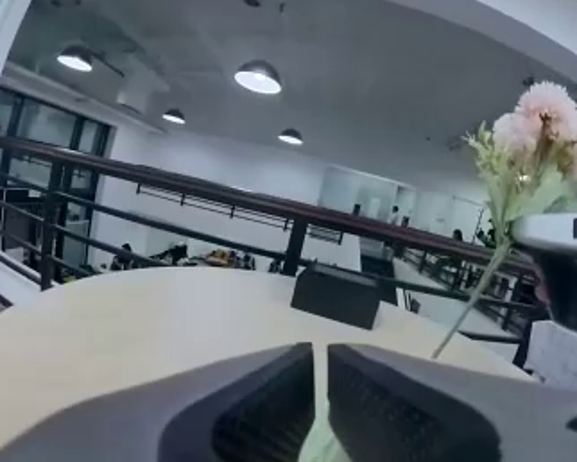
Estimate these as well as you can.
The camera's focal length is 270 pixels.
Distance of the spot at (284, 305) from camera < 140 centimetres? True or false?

true

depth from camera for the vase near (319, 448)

22 centimetres

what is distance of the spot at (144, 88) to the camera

411 centimetres

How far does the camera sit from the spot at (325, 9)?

257 centimetres

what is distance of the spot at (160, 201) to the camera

614 centimetres

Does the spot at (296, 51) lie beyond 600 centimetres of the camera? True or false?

false

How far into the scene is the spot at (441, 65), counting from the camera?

289 centimetres

